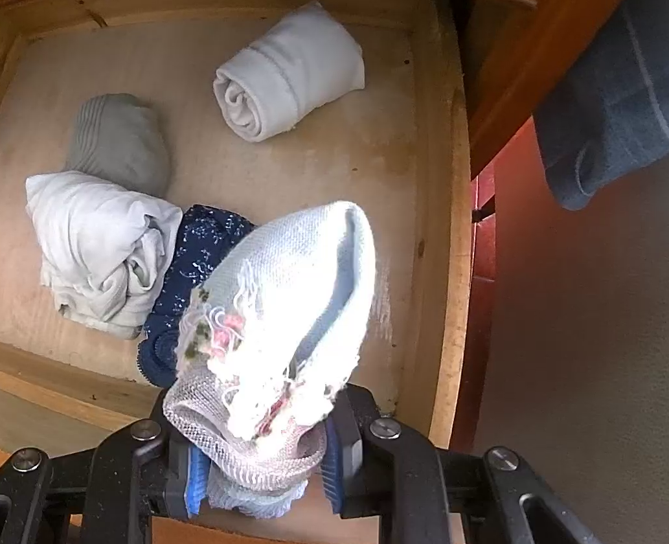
Looking at this photo, would you say pixel <268, 453> is nearer to the camera than pixel <524, 14>? True or false? true
Find the white roll and give the pixel. <287, 78>
What's nearer the camera in this picture, pixel <107, 386> or pixel <526, 78>? Tell me briefly. Looks like pixel <526, 78>.
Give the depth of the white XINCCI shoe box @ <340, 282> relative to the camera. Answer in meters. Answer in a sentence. I don't see any white XINCCI shoe box in this image.
